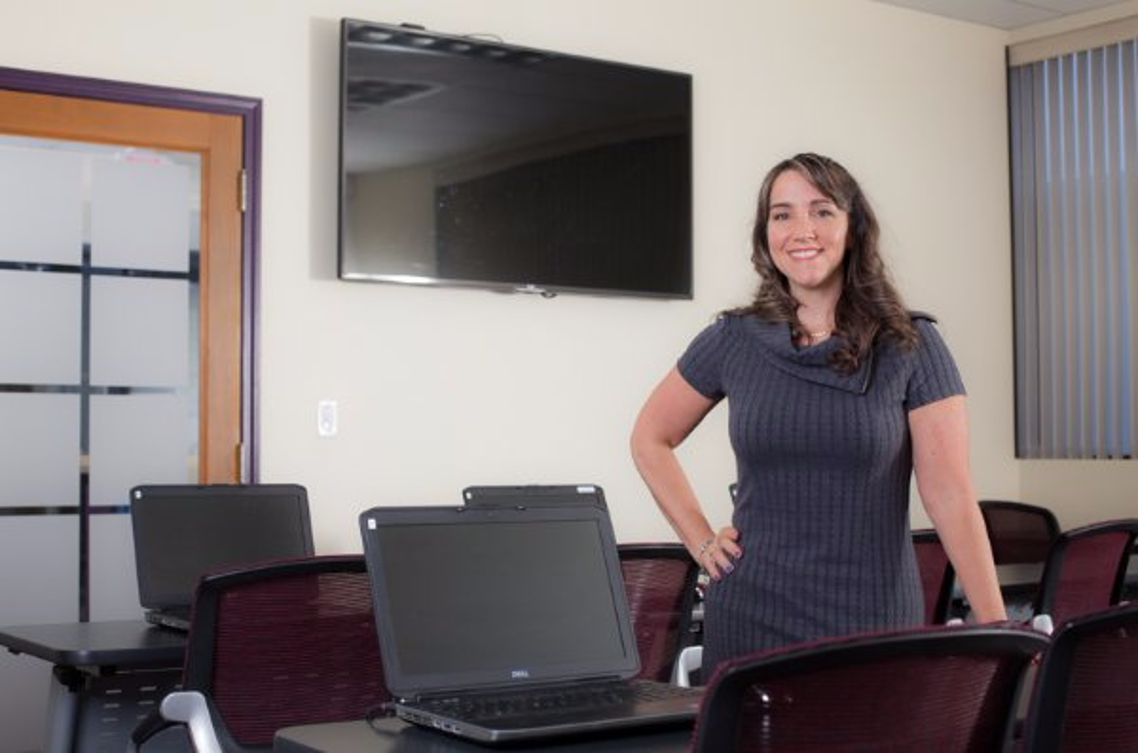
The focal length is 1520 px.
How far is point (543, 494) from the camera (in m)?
3.844
